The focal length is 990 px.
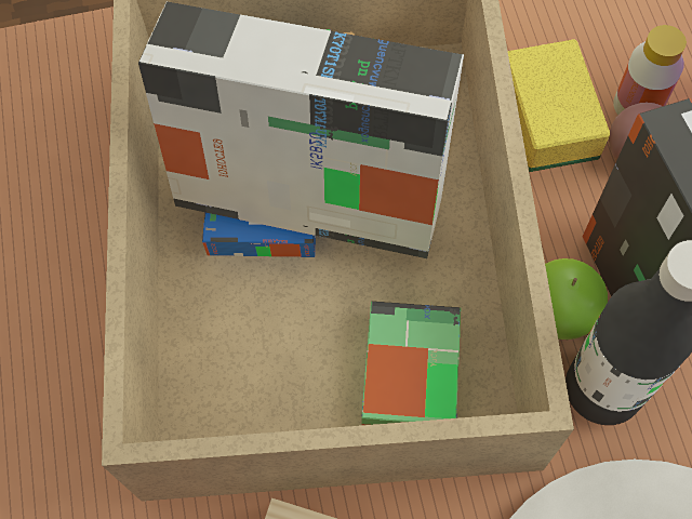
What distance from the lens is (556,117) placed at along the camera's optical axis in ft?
2.67

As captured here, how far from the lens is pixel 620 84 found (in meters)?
0.84

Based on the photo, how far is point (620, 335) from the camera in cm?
62.3

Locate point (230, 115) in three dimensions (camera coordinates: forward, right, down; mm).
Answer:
(671, -78, -98)

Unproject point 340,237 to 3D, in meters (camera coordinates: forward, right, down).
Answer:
(0.772, -0.005, -0.017)

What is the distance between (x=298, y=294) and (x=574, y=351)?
0.22 metres

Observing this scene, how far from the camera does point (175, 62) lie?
64.6 cm

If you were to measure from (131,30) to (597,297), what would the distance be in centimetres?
41.2

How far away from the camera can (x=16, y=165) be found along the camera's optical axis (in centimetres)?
85.4

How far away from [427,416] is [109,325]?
0.24m

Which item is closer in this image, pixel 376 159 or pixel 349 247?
pixel 376 159

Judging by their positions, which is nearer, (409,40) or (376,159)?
(376,159)

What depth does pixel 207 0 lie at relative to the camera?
2.664 feet

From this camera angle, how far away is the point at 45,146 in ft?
2.83

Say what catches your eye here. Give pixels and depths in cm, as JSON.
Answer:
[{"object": "box", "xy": [666, 198], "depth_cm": 64.3}, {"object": "bottle", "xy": [642, 336], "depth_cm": 60.9}]

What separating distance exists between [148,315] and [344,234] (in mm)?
163

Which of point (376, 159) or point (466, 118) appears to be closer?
point (376, 159)

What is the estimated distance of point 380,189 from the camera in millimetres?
704
